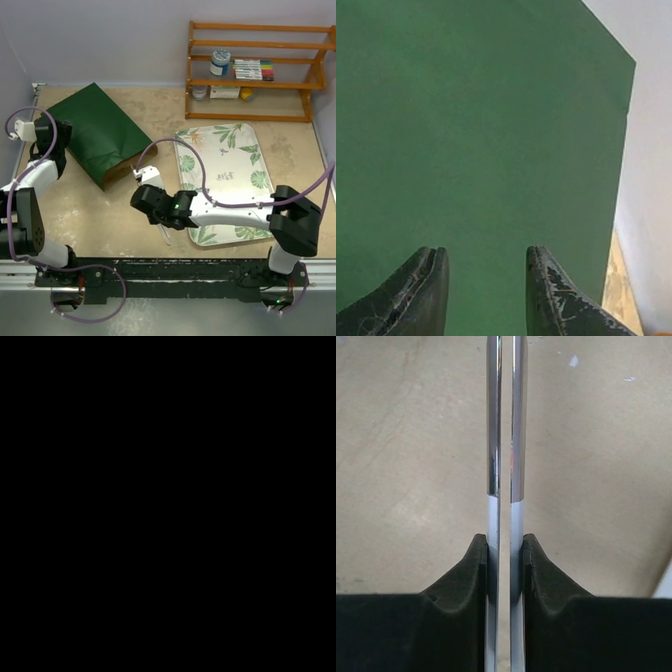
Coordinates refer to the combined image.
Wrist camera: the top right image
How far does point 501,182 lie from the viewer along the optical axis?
24.4cm

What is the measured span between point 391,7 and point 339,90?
38 millimetres

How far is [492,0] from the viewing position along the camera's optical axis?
235 millimetres

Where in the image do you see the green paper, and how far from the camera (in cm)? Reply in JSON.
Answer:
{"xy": [450, 112], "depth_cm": 21.7}

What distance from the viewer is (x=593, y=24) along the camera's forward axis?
311mm

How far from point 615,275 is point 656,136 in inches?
5.95

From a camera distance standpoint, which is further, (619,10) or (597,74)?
(619,10)

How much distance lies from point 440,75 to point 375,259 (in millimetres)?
74

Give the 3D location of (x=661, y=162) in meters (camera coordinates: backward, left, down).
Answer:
(-0.502, -0.147, -0.005)

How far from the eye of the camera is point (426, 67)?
205mm

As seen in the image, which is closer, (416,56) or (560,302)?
(560,302)

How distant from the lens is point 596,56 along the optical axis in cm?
31.3

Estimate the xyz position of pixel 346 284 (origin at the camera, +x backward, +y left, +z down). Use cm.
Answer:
(-18.0, 5.3, 3.9)

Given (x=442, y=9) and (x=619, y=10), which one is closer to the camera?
(x=442, y=9)

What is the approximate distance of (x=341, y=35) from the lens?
17.6 cm

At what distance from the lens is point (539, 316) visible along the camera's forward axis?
0.313 ft

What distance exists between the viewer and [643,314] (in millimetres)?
617

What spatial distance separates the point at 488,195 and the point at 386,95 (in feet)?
0.227
